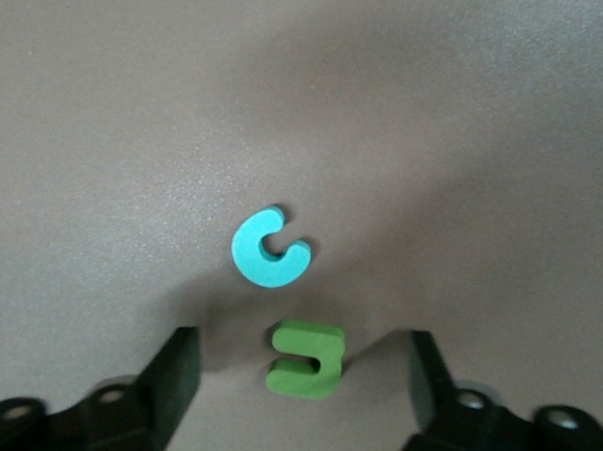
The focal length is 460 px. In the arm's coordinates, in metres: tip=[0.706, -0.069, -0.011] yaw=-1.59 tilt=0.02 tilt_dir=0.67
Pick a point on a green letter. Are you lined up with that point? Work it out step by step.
Green letter: pixel (306, 360)
Spot straight below the gripper: (303, 359)
Offset right in the picture ≈ 0.002 m
Offset up in the picture ≈ 0.003 m
Picture right, in the arm's axes = (cos(yaw), sin(yaw)) = (cos(-1.59), sin(-1.59)) = (-0.019, -1.000)
Picture up, in the arm's axes = (-sin(yaw), cos(yaw)) = (1.000, -0.019)
Move = offset right × picture right + offset up × picture up = 0.002 × (-0.019, -1.000) + 0.003 × (1.000, -0.019) = (0.003, -0.002) m
New position = tip + move = (0.706, -0.069) + (0.003, -0.002) = (0.709, -0.071) m
Distance to move = √(0.003² + (-0.002)²) = 0.004 m
Lined up (within 0.02 m)? 0.004 < 0.02, so yes
